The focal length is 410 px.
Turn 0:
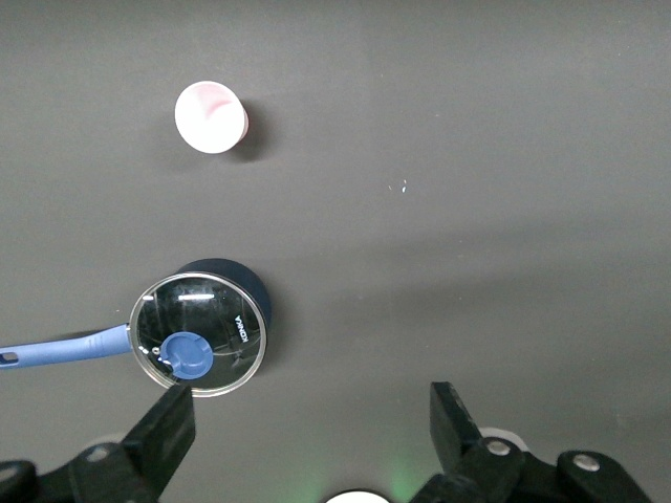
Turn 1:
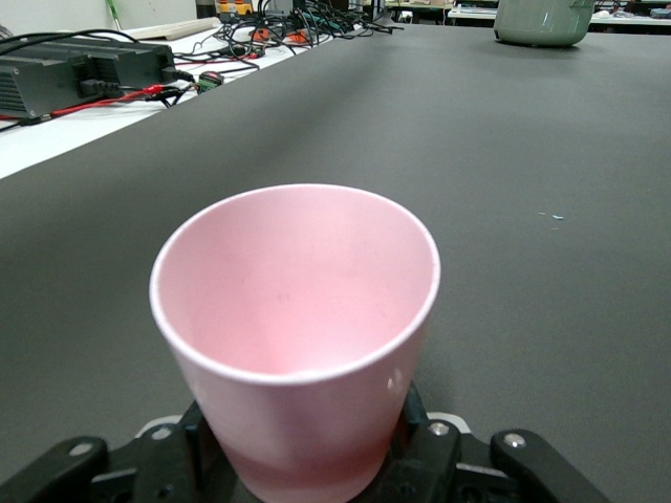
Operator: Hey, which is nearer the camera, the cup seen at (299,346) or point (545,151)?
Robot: cup seen at (299,346)
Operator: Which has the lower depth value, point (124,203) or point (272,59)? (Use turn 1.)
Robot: point (124,203)
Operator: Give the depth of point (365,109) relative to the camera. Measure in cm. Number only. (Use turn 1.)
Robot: 52.3
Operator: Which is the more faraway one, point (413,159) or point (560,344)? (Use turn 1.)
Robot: point (413,159)
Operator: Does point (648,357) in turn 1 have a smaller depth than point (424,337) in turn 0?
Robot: Yes.
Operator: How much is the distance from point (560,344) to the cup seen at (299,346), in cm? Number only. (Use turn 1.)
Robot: 12.3
